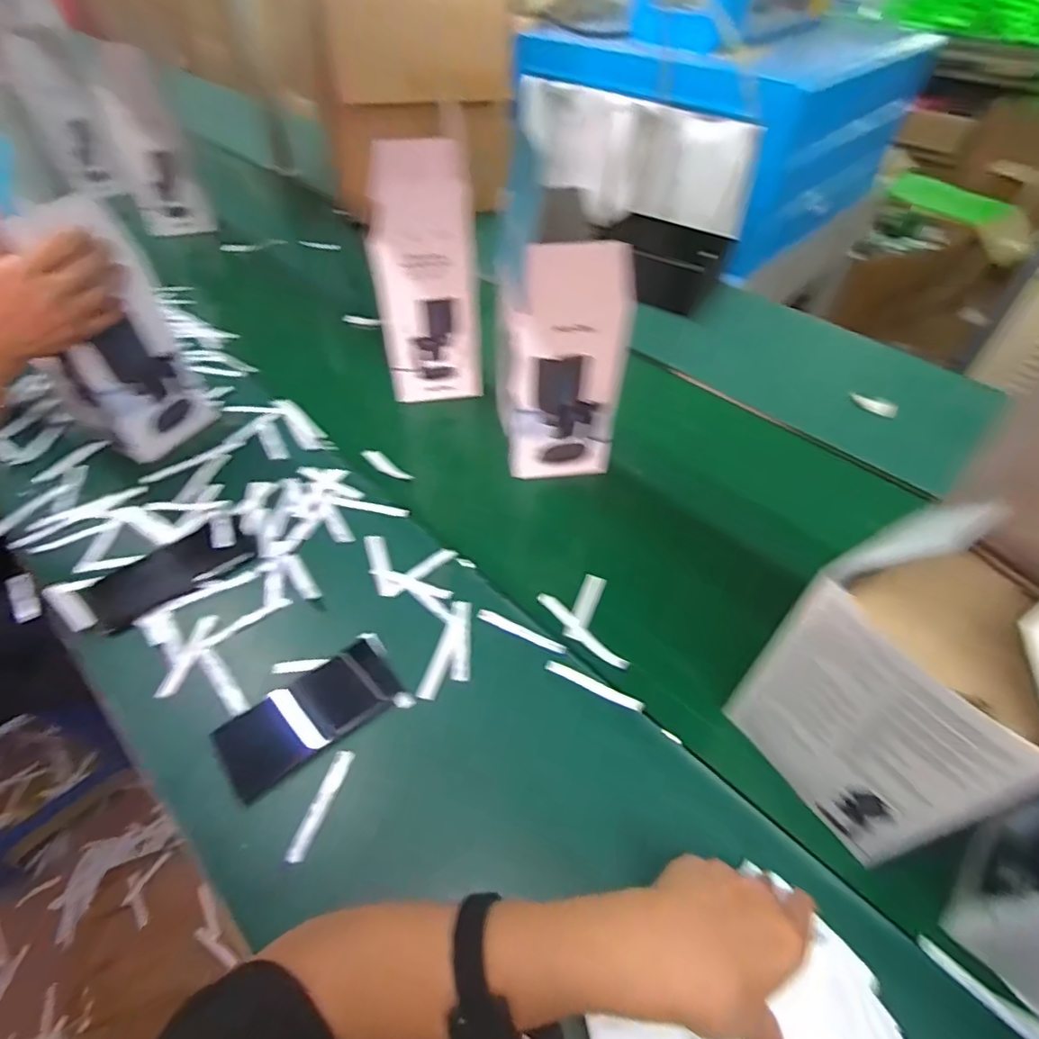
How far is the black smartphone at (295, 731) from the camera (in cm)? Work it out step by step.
Opposite edges: (224, 773), (387, 663)
Real size parallel to the image plane ~ 18.3 cm
Size in pixels = sqrt((387 - 224)**2 + (773 - 663)**2) = 197 px
Focal length ~ 570 px
Depth = focal length * real size / size in pixels = 570 * 18.3 / 197 = 52.9 cm
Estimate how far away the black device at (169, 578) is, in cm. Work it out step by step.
Opposite edges: (95, 622), (250, 537)
Real size parallel to the image plane ~ 19.8 cm
Size in pixels = sqrt((250 - 95)**2 + (622 - 537)**2) = 177 px
Depth = focal length * real size / size in pixels = 570 * 19.8 / 177 = 63.8 cm
